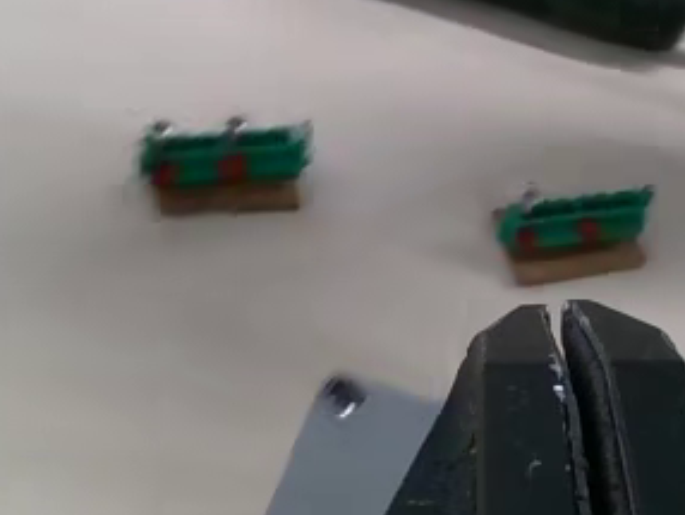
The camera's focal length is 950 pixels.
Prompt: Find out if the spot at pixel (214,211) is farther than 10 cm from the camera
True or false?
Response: true

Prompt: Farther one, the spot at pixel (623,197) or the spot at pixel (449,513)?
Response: The spot at pixel (623,197) lies farther out.

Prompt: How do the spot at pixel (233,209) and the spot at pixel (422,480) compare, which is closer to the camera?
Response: The spot at pixel (422,480) is nearer.

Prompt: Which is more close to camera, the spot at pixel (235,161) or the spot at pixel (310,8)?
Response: The spot at pixel (235,161) sits closer.

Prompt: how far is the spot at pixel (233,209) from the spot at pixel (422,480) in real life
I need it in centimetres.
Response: Around 21.1 cm, point to point.

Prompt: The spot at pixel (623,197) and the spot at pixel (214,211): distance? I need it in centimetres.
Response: approx 11.7 cm

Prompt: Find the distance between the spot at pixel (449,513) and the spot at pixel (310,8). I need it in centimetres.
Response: Somewhere around 30.1 cm.

